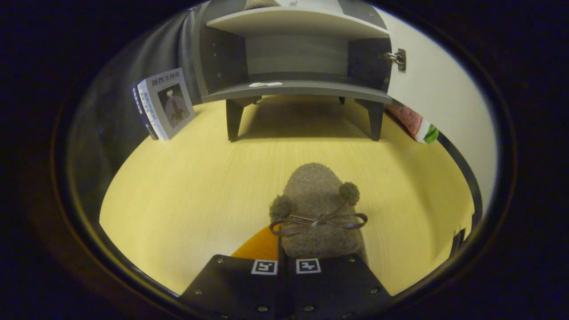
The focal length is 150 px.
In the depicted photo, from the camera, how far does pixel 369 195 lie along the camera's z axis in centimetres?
20.2

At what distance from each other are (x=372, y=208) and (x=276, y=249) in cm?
16.4

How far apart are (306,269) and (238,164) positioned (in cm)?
21.9

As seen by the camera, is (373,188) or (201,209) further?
(373,188)

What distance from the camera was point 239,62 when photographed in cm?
28.5

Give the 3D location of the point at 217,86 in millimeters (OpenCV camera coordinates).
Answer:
(-129, -165, 205)

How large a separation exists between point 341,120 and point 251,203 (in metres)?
0.334

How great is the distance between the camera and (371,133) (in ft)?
0.995

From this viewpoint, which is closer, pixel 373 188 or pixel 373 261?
pixel 373 261

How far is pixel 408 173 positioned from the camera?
0.764 feet

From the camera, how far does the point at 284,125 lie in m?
0.336

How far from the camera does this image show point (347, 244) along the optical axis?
0.302ft

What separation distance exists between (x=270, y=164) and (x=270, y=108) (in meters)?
0.260

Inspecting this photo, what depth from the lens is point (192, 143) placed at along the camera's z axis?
29.9 centimetres

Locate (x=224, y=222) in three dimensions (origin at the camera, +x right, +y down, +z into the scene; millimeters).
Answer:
(-86, 88, 168)

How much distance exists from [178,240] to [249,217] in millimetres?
123

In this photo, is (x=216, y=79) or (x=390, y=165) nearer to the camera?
(x=216, y=79)

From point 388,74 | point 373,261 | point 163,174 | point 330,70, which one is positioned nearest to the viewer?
point 373,261

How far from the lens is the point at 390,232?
6.06 inches

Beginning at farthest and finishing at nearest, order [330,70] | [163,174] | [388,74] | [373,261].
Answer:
[330,70], [163,174], [388,74], [373,261]

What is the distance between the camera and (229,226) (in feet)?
0.541

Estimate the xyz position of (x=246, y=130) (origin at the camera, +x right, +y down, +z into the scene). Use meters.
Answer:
(-0.097, -0.093, 0.319)

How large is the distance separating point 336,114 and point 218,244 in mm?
443
